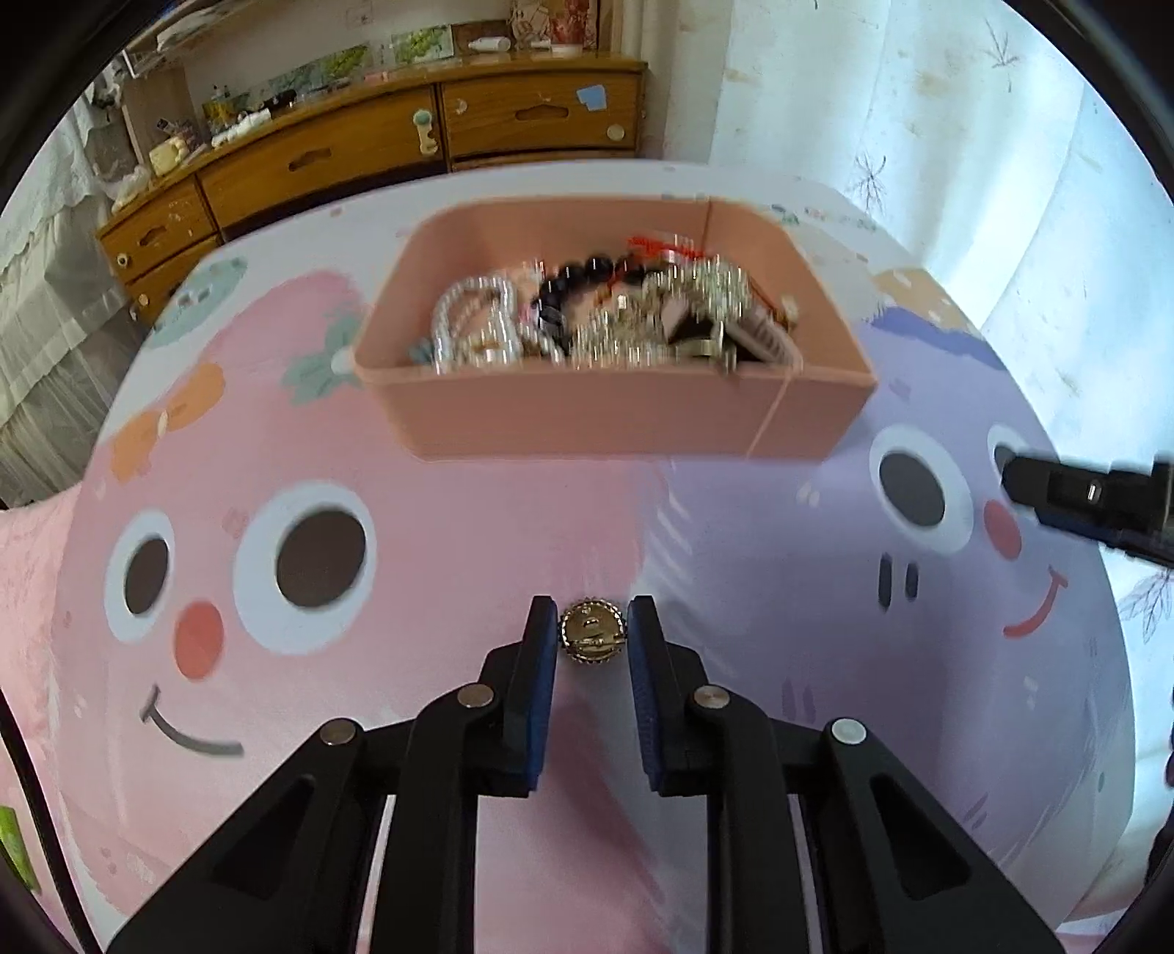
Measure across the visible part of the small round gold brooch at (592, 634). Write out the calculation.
Physical span ≈ 2.0 cm
Edges: (591, 597), (594, 663)
Span in the image = sqrt((594 - 591)^2 + (663 - 597)^2) = 66 px
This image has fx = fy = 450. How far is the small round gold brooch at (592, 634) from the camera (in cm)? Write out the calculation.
Depth = focal length * physical span / span in the image = 450 * 2.0 / 66 = 13.6 cm
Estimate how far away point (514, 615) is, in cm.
13.8
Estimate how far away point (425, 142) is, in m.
0.556
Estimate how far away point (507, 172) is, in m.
0.308
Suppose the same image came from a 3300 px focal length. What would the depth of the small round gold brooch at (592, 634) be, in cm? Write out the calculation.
Depth = focal length * physical span / span in the image = 3300 * 2.0 / 66 = 100.0 cm
